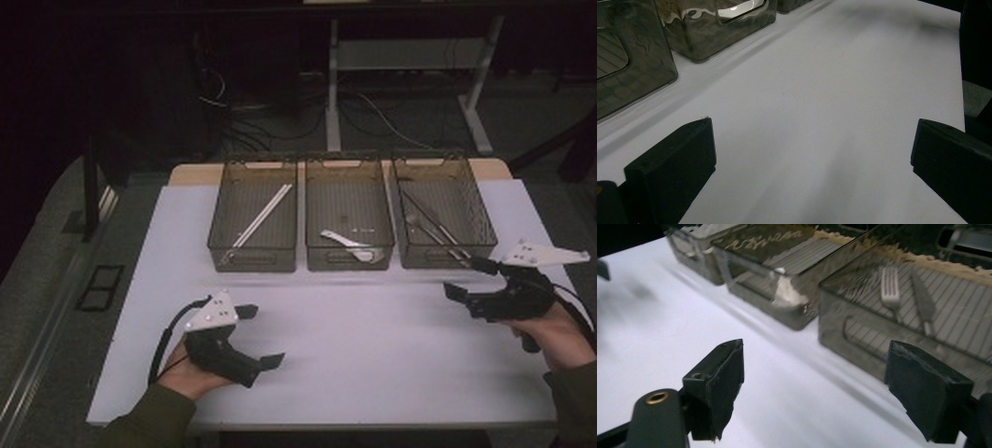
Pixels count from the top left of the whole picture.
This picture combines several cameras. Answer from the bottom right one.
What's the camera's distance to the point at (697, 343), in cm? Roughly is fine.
25 cm.

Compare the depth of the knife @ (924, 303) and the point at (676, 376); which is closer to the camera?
The point at (676, 376).

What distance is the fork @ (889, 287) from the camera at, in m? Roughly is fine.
0.29 m.

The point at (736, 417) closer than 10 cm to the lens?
Nope.

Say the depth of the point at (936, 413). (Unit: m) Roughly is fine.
0.07 m.

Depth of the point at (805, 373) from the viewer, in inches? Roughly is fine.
8 in.

